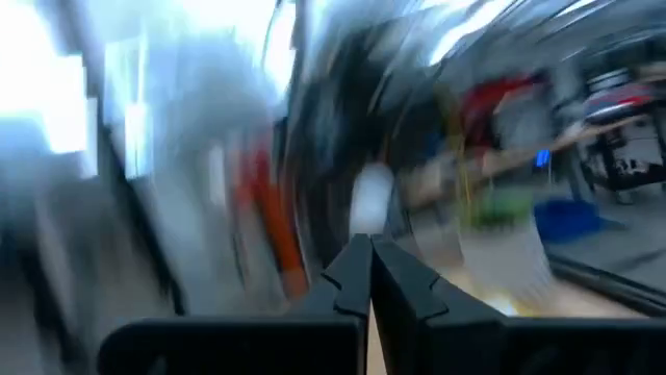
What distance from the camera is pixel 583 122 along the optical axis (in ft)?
8.192

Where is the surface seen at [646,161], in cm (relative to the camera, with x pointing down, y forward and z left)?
(-21.5, 265.5, -249.3)

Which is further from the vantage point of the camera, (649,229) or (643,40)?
(643,40)

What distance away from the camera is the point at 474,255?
573 mm

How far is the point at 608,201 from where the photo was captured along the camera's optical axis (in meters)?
2.783

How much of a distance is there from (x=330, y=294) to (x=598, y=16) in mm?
3318

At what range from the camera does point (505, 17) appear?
2.356m

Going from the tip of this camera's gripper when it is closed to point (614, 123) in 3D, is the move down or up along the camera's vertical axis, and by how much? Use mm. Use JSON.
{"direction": "up", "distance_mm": 507}

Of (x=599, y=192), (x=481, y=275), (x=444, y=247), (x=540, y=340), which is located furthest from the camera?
(x=599, y=192)

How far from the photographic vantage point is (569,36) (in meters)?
2.427

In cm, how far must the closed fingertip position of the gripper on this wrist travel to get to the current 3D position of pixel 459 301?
4.9

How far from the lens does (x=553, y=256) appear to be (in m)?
0.590

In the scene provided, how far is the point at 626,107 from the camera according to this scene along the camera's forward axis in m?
2.472

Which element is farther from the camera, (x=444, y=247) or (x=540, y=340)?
(x=444, y=247)

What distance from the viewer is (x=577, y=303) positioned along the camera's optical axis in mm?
478

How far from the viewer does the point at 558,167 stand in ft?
9.187

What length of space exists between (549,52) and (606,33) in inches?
18.70

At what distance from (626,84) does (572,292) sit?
2869 mm

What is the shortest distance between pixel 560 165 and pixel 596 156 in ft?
0.875

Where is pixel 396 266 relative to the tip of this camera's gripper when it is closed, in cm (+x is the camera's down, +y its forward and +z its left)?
(0.0, -3.0, -0.4)

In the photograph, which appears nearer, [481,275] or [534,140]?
[481,275]

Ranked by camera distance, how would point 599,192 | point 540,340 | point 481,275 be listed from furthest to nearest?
1. point 599,192
2. point 481,275
3. point 540,340

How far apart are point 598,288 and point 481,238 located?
6.72 inches

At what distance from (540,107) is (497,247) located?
2.379 m

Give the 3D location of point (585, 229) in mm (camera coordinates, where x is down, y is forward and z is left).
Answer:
(285, 2336, -1763)

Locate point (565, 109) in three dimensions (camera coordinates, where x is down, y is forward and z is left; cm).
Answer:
(-58.7, 247.9, -172.3)

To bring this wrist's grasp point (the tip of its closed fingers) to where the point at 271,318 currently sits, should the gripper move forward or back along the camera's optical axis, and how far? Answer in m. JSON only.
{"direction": "back", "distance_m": 0.074}
